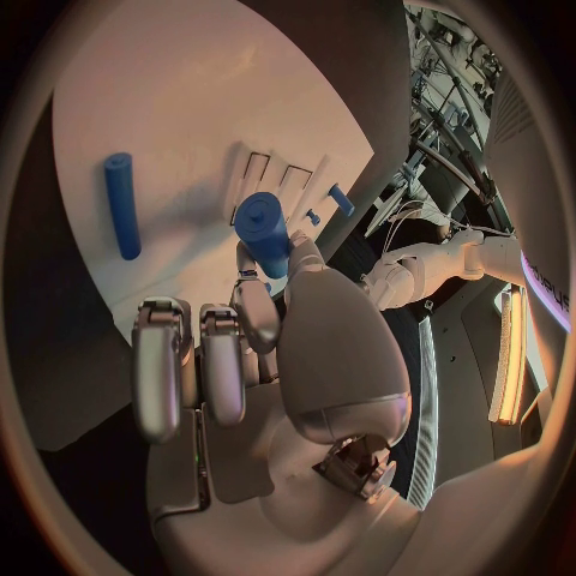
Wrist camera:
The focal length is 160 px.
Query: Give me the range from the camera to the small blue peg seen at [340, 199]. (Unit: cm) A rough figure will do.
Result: About 22 centimetres
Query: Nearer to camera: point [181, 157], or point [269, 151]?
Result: Point [181, 157]
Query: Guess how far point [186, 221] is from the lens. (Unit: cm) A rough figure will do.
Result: About 11 centimetres
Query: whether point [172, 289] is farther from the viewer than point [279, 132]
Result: Yes
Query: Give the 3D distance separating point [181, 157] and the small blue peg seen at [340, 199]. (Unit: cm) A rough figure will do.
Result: About 21 centimetres
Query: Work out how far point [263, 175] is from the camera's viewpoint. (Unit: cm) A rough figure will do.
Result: About 12 centimetres
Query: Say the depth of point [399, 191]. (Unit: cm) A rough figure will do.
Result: About 120 centimetres
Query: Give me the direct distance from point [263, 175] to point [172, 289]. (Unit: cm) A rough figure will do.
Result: About 13 centimetres
